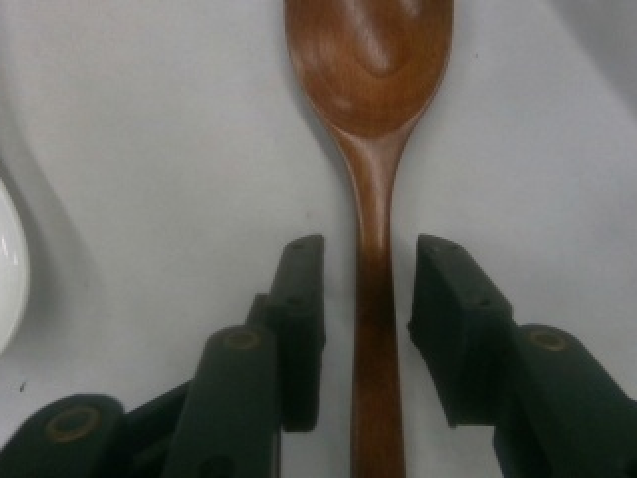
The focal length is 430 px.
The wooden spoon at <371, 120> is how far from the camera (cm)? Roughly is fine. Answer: 9 centimetres
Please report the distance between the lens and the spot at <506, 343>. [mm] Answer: 68 millimetres
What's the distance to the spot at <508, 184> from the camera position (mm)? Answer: 117 millimetres
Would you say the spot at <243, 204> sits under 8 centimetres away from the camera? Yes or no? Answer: no
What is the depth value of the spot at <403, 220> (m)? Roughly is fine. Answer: 0.12 metres
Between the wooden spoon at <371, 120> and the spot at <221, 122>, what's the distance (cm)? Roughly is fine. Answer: 5 centimetres
